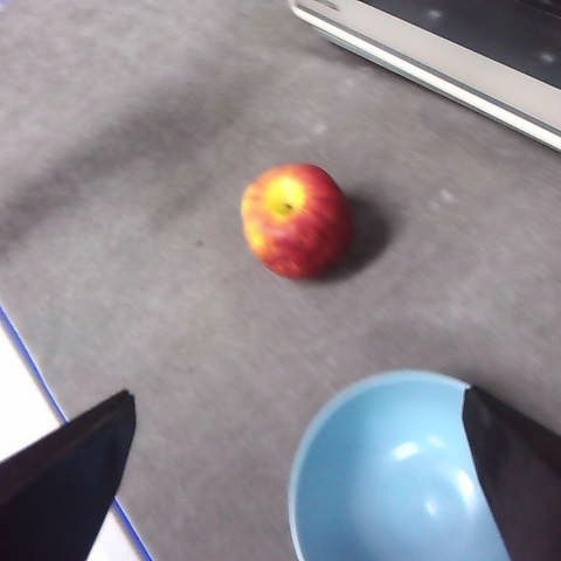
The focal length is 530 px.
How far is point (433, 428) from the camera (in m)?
0.287
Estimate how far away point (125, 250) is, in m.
0.428
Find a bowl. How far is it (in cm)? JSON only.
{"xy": [395, 469], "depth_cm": 29.3}
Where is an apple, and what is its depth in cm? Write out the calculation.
Position in the image: (296, 221)
Endpoints: (260, 174), (332, 266)
Size in the image = √((332 - 260)² + (266 - 174)²) = 117 px
Real size ≈ 7.8 cm
Distance = focal length · real size / size in the image = 530 · 7.8 / 117 = 35.3 cm
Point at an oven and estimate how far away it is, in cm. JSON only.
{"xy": [524, 60], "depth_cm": 31.1}
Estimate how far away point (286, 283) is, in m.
0.375
